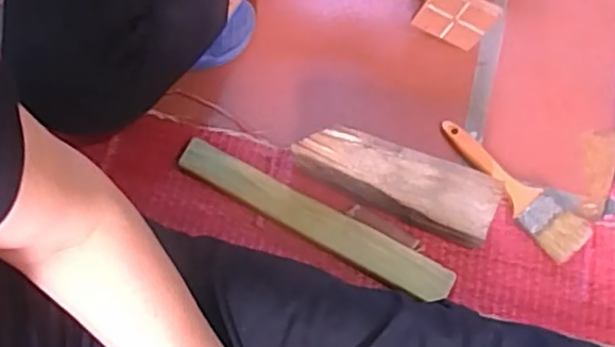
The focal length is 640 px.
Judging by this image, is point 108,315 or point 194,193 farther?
point 194,193

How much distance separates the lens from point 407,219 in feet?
2.016

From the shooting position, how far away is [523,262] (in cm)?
61.7

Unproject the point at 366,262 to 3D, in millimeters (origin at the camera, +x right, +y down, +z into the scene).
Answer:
(56, 84, 589)

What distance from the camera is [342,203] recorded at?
2.059ft

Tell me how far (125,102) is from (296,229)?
7.53 inches

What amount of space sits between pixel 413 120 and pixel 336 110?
0.082 m

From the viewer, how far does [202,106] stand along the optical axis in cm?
66.1

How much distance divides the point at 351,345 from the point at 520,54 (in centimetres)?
42.0

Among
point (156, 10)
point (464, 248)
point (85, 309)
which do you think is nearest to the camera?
point (85, 309)

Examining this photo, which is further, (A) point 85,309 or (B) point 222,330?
(B) point 222,330

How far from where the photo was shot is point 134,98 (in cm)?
57.3

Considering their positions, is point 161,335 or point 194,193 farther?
point 194,193

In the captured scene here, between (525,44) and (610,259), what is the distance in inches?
10.18

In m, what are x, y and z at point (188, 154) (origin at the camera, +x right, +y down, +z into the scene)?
(-0.116, -0.017, 0.623)

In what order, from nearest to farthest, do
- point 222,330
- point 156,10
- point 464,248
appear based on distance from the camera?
1. point 222,330
2. point 156,10
3. point 464,248

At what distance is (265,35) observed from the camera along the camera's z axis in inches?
27.73

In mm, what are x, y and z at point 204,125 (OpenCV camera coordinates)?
(-105, -48, 655)

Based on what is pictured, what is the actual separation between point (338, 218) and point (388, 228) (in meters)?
0.050

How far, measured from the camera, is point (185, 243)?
524 mm

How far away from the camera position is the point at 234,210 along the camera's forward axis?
0.621 meters

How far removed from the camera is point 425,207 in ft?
1.952

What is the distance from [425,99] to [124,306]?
0.399 meters
